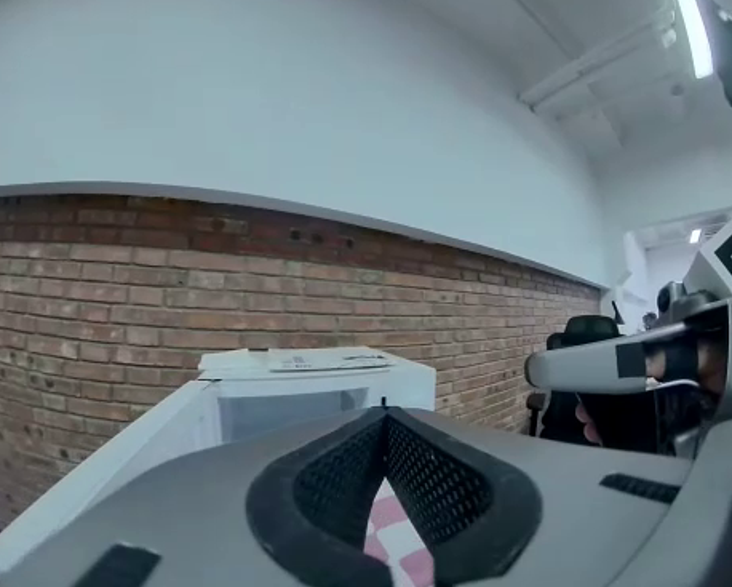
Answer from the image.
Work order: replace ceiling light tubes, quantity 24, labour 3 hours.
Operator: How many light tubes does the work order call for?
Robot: 24 tubes
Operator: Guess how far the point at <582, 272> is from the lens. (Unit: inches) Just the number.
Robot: 60.0
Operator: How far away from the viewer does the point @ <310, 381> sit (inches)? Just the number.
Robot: 16.4
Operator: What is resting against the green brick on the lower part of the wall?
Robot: The brick isn't green; it is a reddish-brown and tan colour.
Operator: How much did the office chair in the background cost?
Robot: I can't tell what the chair cost from a photo.
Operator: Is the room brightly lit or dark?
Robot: The room is fairly well lit, with a bright strip light on the ceiling.
